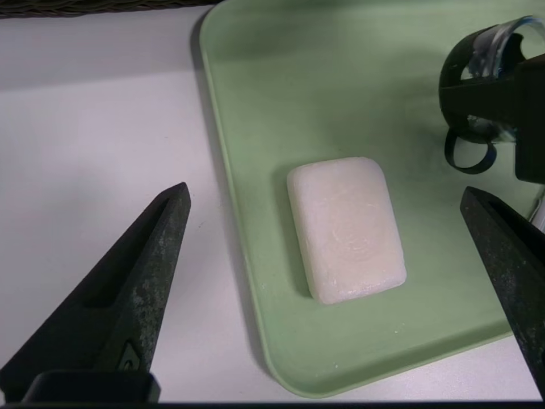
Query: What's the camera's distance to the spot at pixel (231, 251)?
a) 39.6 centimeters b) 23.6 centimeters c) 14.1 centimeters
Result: b
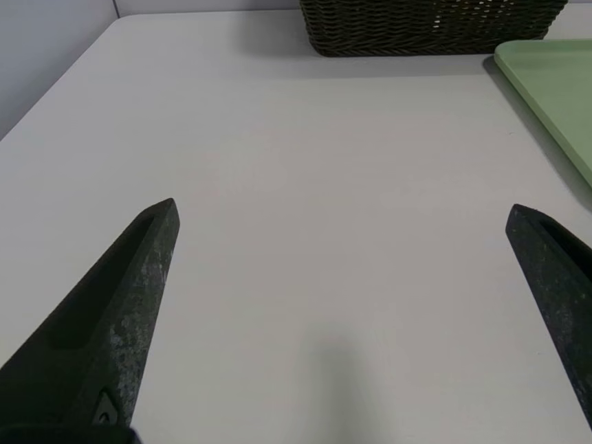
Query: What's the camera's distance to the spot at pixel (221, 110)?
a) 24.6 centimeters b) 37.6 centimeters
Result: b
